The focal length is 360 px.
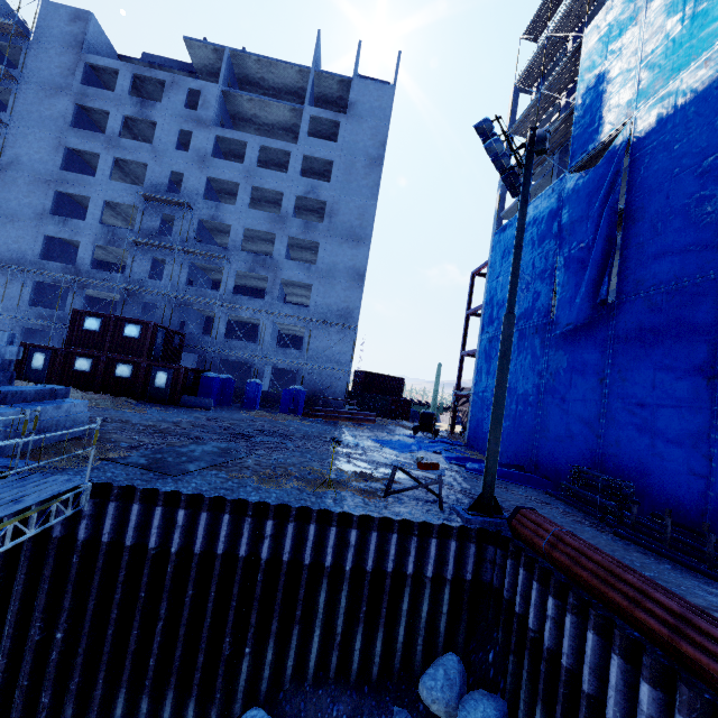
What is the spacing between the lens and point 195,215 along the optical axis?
3203 centimetres

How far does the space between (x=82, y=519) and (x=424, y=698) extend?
8360mm

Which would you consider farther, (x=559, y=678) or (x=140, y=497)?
(x=140, y=497)

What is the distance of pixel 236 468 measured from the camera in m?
11.0

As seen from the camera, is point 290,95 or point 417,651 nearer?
point 417,651

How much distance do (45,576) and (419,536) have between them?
329 inches

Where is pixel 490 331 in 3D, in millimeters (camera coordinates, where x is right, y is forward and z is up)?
(9071, 24703, 1891)

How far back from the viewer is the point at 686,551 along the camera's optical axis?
902 cm

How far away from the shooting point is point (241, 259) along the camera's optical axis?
106 feet

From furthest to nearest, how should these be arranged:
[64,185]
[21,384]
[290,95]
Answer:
[290,95] → [64,185] → [21,384]

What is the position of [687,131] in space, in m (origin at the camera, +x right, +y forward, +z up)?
(11.35, 12.41, 7.86)

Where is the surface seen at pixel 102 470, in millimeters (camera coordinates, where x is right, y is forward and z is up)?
(-6393, 8953, -2784)

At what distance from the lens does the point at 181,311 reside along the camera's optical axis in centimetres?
2966

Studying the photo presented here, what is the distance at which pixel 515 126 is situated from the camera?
1053 inches

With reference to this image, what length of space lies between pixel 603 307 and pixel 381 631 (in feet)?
45.8

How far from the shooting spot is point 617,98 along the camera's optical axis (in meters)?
16.1

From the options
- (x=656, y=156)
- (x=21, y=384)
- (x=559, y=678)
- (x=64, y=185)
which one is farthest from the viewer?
(x=64, y=185)

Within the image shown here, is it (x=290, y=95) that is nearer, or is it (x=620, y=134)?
(x=620, y=134)

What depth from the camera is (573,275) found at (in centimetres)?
1662

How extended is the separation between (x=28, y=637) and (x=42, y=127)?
4035cm

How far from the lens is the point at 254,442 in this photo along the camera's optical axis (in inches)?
617

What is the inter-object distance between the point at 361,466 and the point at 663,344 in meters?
11.3

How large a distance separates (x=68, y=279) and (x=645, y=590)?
123 ft
